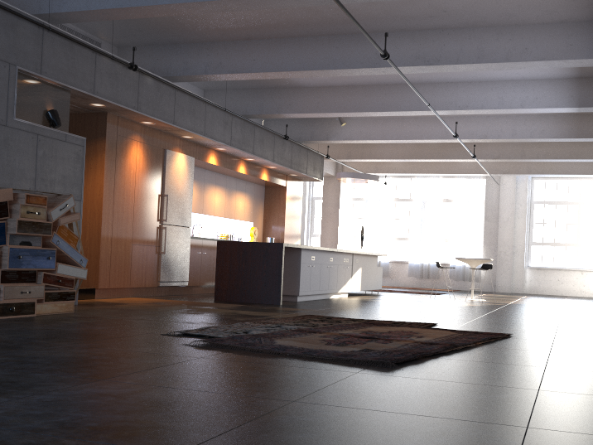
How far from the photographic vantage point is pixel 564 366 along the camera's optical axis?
5.28m

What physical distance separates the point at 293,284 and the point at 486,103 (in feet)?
15.0

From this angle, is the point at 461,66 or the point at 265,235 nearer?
the point at 461,66

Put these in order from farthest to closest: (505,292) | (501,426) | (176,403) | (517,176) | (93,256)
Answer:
(505,292), (517,176), (93,256), (176,403), (501,426)

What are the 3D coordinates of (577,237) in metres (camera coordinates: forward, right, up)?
(22.88, 8.92, -0.47)

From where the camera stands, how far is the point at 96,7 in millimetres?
8659

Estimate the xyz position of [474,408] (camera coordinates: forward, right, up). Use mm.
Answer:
(3523, 871, -913)

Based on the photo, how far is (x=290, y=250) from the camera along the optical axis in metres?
12.5

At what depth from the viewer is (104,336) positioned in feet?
19.6

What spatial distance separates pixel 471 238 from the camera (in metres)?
23.8

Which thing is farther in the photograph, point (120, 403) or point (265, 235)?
point (265, 235)

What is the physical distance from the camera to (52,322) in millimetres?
6979

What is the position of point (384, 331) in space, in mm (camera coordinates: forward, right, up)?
(7284, 886, -1088)

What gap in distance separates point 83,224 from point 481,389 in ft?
26.2

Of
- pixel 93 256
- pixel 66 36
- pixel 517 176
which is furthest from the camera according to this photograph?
pixel 517 176

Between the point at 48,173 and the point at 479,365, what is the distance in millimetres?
5954

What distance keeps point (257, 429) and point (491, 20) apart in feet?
26.4

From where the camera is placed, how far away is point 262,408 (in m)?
3.33

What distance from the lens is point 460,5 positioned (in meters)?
9.19

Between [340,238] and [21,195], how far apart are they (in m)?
15.8

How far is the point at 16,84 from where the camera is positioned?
845cm

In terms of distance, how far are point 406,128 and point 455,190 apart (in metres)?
8.62

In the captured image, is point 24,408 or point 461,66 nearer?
point 24,408
